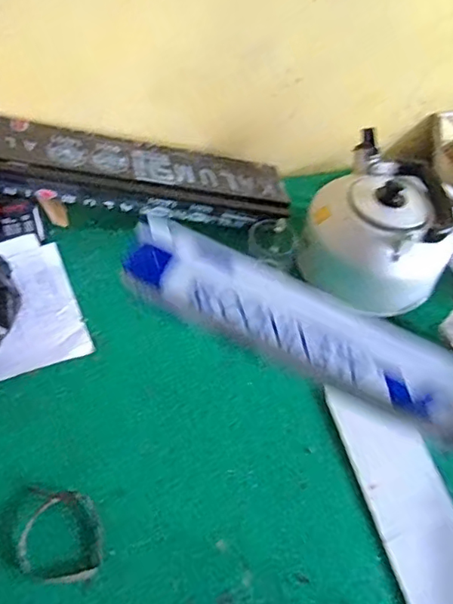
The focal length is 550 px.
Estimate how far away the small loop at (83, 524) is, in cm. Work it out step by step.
Opposite edges: (59, 490), (59, 584)
Physical span ~ 10.6 cm
Span in pixels = 584 - 490 = 94 px
Depth = focal length * physical span / span in pixels = 550 * 10.6 / 94 = 62.0 cm
